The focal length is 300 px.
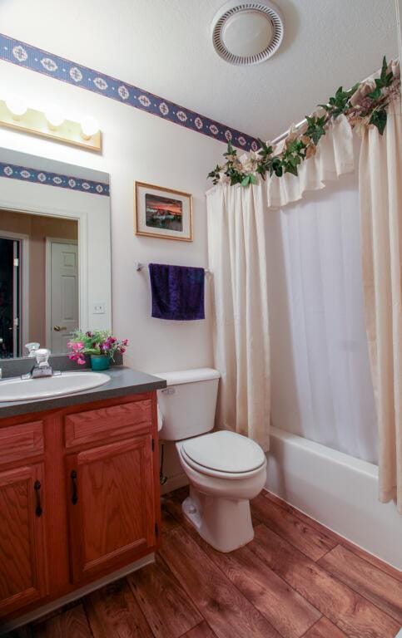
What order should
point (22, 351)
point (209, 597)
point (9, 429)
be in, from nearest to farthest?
1. point (9, 429)
2. point (209, 597)
3. point (22, 351)

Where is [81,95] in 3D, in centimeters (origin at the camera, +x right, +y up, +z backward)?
(-67, 125, -167)

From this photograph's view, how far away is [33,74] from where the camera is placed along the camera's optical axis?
5.07 ft

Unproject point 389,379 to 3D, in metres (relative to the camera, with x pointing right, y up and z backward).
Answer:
(0.76, -0.24, -1.20)

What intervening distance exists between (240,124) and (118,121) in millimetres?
911

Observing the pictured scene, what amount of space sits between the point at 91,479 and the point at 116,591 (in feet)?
1.65

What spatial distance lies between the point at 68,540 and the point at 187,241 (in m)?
1.68

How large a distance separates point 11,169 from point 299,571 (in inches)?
89.4

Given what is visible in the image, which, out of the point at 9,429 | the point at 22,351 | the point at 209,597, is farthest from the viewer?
the point at 22,351

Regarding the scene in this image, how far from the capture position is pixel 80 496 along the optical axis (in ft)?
3.66

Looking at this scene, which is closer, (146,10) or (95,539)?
(95,539)

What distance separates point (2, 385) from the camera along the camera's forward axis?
1.25 m

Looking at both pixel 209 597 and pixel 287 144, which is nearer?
pixel 209 597

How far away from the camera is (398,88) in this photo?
1.12m

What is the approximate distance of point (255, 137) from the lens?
237 cm

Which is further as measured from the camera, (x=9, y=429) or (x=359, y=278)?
(x=359, y=278)

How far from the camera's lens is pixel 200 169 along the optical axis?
82.6 inches

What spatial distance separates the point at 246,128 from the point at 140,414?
2.16 meters

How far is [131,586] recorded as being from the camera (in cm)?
123

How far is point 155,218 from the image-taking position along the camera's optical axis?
6.21 ft

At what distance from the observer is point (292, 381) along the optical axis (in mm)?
1767

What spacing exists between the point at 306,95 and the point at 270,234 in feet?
3.08

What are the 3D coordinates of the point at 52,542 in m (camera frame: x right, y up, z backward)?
(-0.53, -0.80, -1.07)
